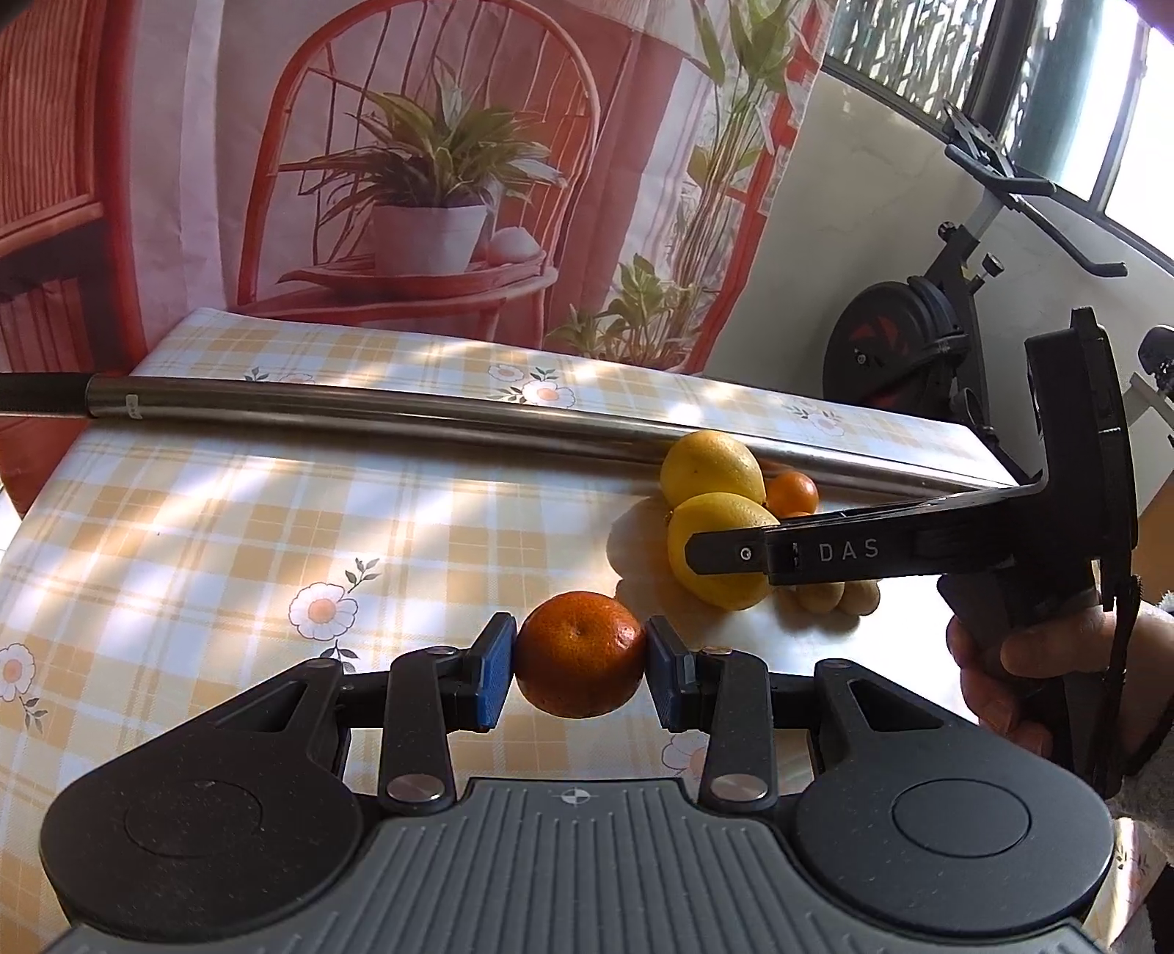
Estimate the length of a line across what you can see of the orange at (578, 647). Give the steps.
True size: about 3.3 cm
Opposite edges: (578, 591), (578, 718)
Size in pixels = 718 - 591 = 127 px
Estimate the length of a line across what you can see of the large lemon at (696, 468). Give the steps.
True size: about 5.6 cm
Opposite edges: (661, 470), (758, 466)
Size in pixels = sqrt((758 - 661)^2 + (470 - 466)^2) = 97 px
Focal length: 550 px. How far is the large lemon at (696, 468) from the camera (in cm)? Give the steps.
Depth = focal length * true size / size in pixels = 550 * 5.6 / 97 = 31.8 cm
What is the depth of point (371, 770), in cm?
17.5
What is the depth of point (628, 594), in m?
0.273
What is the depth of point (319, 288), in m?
0.504
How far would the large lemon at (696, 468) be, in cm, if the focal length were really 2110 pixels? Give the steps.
Depth = focal length * true size / size in pixels = 2110 * 5.6 / 97 = 121.8 cm
